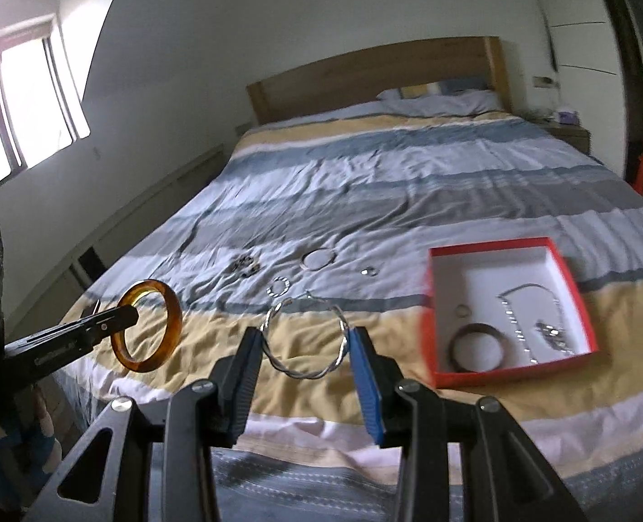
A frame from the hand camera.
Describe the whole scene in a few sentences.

A bed with a wooden headboard and a striped cover in grey, blue, yellow and white stands in a bedroom with a sloped wall and a window on the left. Rings, bracelets and an open red box of jewellery are laid out on the cover. Black gripper jaws reach in from the bottom edge, and another black gripper at the left is by an amber-coloured ring.

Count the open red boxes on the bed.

One

Next: depth of the surface at (446,171) minus depth of the open red box @ (513,318). In mm, please. Number only.

392

distance from camera to the surface at (300,37)? In mm, please. Number only.

1491

is the camera less than 950 mm away from the surface at (380,218)

Yes

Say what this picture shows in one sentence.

Black grippers are held over a striped bed where bracelets, rings and an open red box of jewellery are spread out.

